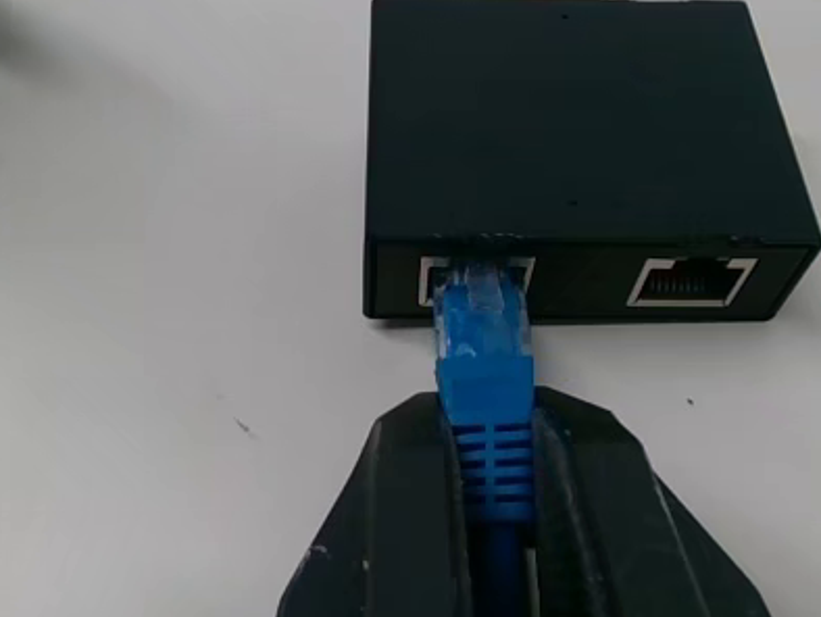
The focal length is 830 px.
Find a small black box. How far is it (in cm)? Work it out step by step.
Position in the image: (580, 117)
Edge pixels: (367, 160), (797, 160)
Span in the image = 797 − 367 = 430 px
True span ≈ 5.4 cm
Depth = focal length × true span ÷ span in the image = 830 × 5.4 ÷ 430 = 10.4 cm
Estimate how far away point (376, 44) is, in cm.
11.2
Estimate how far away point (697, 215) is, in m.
0.099
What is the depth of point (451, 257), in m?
0.098
